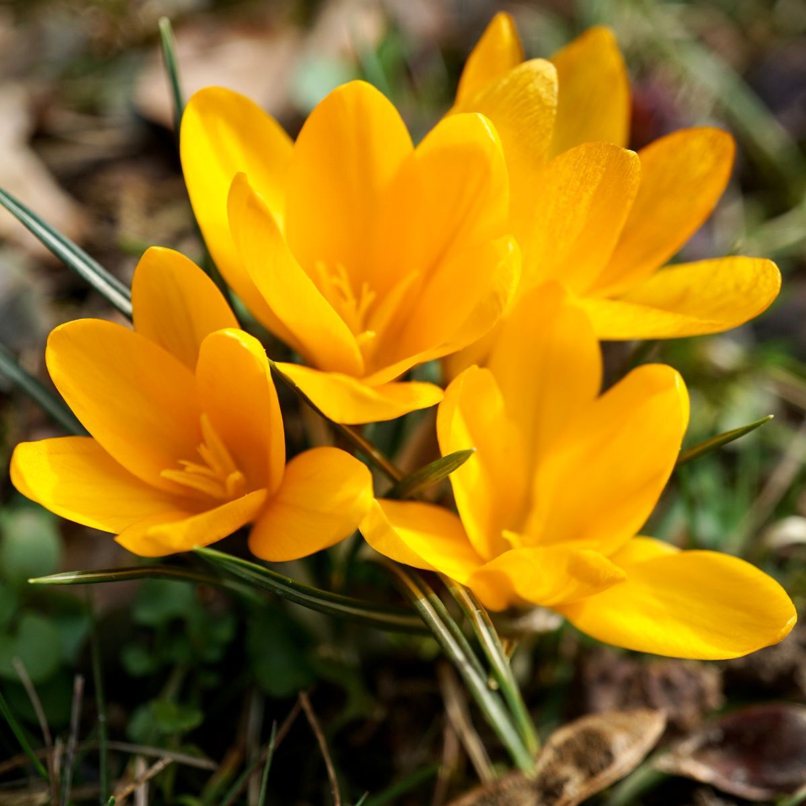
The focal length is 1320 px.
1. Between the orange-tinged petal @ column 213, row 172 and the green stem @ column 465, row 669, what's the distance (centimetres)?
7.4
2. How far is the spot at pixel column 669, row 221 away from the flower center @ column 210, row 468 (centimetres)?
7.2
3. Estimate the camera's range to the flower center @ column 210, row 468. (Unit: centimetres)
17.9
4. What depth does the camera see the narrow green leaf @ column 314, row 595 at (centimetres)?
17.1
